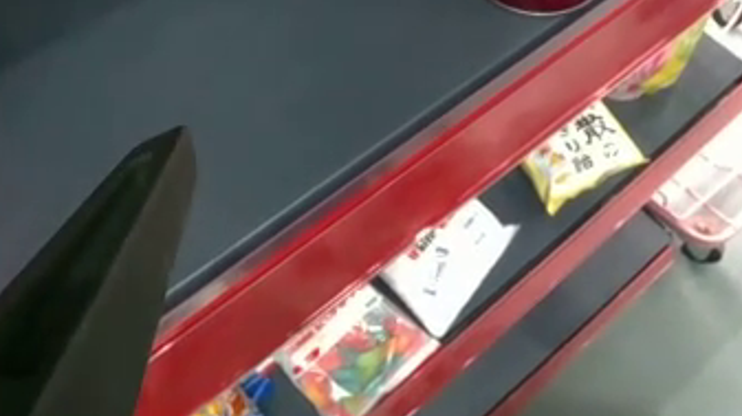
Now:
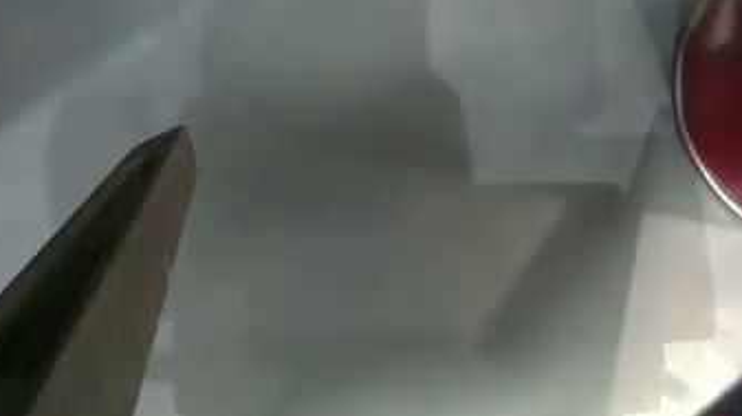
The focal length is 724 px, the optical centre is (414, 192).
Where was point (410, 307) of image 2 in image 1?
[367, 27]
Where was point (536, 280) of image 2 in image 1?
[426, 16]
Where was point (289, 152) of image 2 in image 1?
out of view
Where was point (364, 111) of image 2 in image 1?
out of view
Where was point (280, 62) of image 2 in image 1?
out of view
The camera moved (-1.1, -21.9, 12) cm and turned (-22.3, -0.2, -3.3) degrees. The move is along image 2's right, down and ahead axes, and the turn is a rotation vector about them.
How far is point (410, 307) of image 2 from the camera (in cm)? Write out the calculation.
In image 1: (367, 27)
Lens distortion: small
With the camera's turn undone = (367, 27) rotated by (22.3, 0.2, 3.3) degrees = (381, -320)
Disparity in y = -320 − 307 = -627 px
Pixels from centre = -320 − 192 = -512 px
Depth = (focal length × move down − pixels from centre × move ahead) ÷ disparity = (724 × (-21.9) − (-512) × 12) ÷ (-627) = (-15855.6 − (-6144)) ÷ (-627) = -9711.6 ÷ (-627) = 15.5 cm
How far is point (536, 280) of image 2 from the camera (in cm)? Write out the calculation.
In image 1: (426, 16)
Lens distortion: small
With the camera's turn undone = (426, 16) rotated by (22.3, 0.2, 3.3) degrees = (453, -332)
Disparity in y = -332 − 280 = -612 px
Pixels from centre = -332 − 192 = -524 px
Depth = (focal length × move down − pixels from centre × move ahead) ÷ disparity = (724 × (-21.9) − (-524) × 12) ÷ (-612) = (-15855.6 − (-6288)) ÷ (-612) = -9567.6 ÷ (-612) = 15.6 cm
